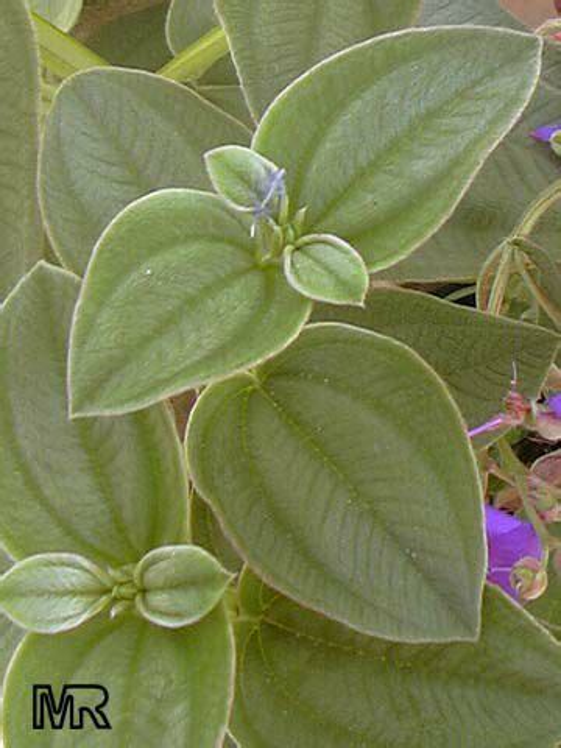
**Need the closer of the plant stem at (x=63, y=50) and the green leaf at (x=349, y=483) to the camera.
A: the green leaf
B: the plant stem**
A: the green leaf

**1 inch of clearance, enough for the green leaf at (x=349, y=483)?
A: Yes
B: No**
B: No

**How far from the green leaf at (x=349, y=483) is the purple flower at (x=508, y=547)?
A: 5.6 inches
B: 10.8 inches
C: 2.9 inches**
C: 2.9 inches

**i need the depth for the purple flower at (x=508, y=547)
A: 18.6 inches
B: 44.9 inches
C: 11.9 inches
D: 28.9 inches**
A: 18.6 inches

